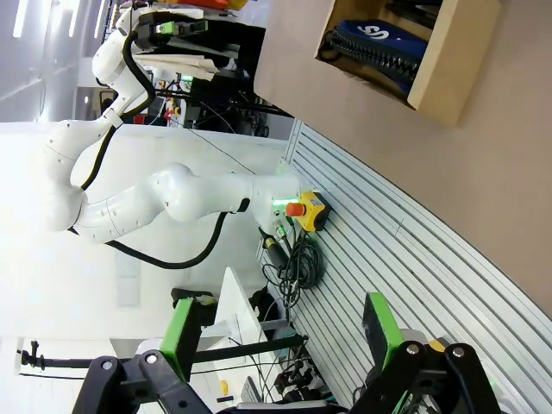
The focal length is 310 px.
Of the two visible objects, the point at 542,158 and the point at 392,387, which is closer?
the point at 392,387

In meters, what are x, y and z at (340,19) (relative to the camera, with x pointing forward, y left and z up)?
(0.425, -0.101, 0.307)

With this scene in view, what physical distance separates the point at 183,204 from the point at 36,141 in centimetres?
131.5

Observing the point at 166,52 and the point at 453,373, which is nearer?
the point at 453,373

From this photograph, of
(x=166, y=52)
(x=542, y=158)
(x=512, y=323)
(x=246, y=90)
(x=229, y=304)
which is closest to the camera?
(x=542, y=158)

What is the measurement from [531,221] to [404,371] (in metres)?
0.286

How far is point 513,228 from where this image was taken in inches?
10.72

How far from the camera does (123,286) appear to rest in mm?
1853

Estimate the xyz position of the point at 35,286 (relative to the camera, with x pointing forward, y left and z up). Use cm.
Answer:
(156.4, 156.7, -48.0)

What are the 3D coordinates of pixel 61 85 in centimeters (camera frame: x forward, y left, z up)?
(381.6, 339.4, 200.4)

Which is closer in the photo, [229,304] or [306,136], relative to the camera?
[306,136]

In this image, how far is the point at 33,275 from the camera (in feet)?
5.045

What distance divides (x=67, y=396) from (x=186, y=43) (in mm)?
2354

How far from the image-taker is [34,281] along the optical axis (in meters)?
1.549

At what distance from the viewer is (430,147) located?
14.83 inches

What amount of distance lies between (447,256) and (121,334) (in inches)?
86.33

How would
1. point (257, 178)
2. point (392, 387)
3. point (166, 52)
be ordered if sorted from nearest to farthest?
point (392, 387), point (257, 178), point (166, 52)

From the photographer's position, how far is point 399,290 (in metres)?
0.586

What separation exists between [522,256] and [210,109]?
3.326 meters

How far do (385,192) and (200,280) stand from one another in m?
1.698

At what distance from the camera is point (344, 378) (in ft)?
2.367

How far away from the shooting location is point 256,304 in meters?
1.589

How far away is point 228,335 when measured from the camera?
1.140 metres
